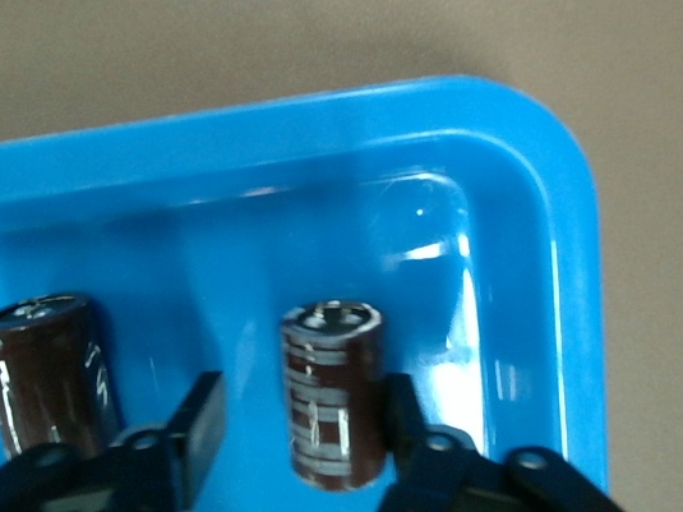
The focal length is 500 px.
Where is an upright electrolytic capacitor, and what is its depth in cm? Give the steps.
Pixel: (332, 393)
Endpoints: (332, 300), (336, 492)
Apparent span = sqrt((336 - 332)**2 + (492 - 300)**2) = 192 px
Actual span ~ 5.3 cm
Depth = focal length * actual span / apparent span = 500 * 5.3 / 192 = 13.8 cm
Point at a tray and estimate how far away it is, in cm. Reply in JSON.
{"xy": [524, 157], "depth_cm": 11.5}
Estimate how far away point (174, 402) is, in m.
0.164
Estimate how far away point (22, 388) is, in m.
0.134
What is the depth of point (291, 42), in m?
0.143
